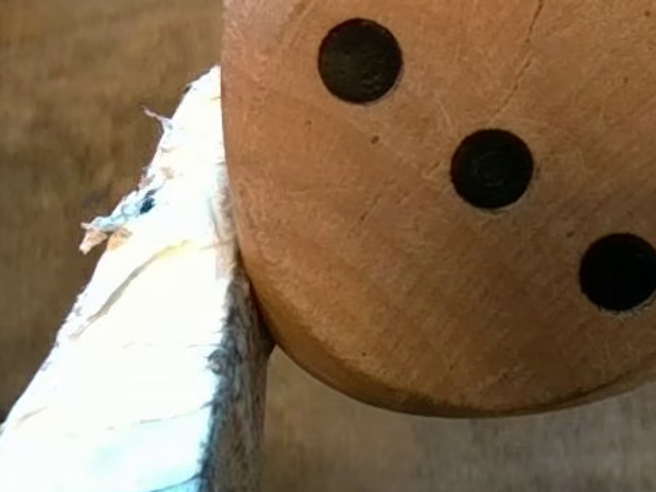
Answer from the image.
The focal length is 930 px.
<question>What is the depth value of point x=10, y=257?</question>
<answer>698 mm.</answer>
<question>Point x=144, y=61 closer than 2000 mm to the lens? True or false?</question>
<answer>True.</answer>
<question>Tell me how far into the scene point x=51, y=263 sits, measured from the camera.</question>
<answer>694 mm.</answer>
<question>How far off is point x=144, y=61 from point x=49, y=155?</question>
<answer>99 mm.</answer>
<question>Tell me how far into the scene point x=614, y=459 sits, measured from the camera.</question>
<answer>619 mm.</answer>
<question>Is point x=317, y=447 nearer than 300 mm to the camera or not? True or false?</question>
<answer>False.</answer>
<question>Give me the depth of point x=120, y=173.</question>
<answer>695 mm.</answer>
